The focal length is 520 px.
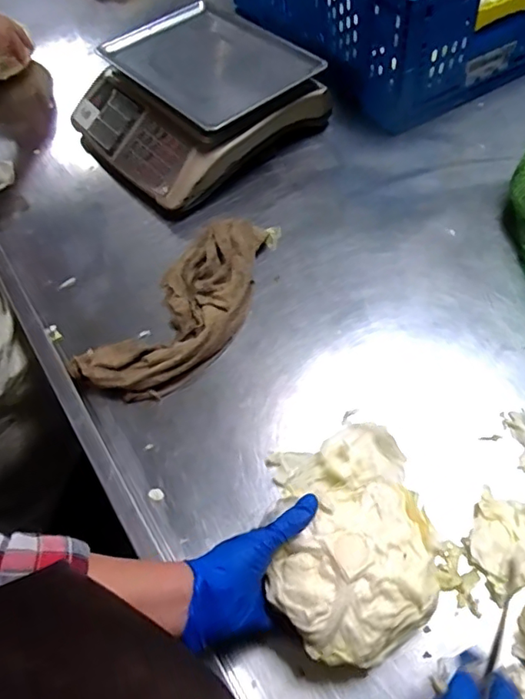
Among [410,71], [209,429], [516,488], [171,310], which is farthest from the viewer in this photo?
[410,71]

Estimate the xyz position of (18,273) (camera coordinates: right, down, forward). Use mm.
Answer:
(-348, -111, 767)

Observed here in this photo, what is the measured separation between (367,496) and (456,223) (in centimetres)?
45.7

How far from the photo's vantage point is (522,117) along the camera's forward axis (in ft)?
2.808

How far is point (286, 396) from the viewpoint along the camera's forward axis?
2.033 ft

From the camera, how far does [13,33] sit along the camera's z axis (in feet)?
3.028

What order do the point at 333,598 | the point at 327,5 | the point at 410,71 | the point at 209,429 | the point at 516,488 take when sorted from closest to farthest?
the point at 333,598 → the point at 516,488 → the point at 209,429 → the point at 410,71 → the point at 327,5

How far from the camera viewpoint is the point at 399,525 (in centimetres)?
45.9

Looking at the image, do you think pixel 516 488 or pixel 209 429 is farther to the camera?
pixel 209 429

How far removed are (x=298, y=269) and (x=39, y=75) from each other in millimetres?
715

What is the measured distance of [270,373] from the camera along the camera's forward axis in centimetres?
63.9

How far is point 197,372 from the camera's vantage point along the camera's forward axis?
0.650 m

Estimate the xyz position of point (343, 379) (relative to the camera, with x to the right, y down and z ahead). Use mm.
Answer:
(100, 36, 619)

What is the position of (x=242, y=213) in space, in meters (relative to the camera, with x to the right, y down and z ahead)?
(-0.029, -0.214, 0.799)

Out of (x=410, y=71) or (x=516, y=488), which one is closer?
(x=516, y=488)

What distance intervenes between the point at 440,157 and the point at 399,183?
94mm

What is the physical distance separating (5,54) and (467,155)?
2.731 feet

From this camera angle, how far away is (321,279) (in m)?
0.704

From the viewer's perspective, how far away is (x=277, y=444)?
588 millimetres

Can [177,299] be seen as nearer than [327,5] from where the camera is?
Yes

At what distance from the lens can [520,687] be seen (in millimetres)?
432

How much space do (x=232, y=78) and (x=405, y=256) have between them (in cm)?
39.5

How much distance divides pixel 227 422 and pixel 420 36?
0.616m
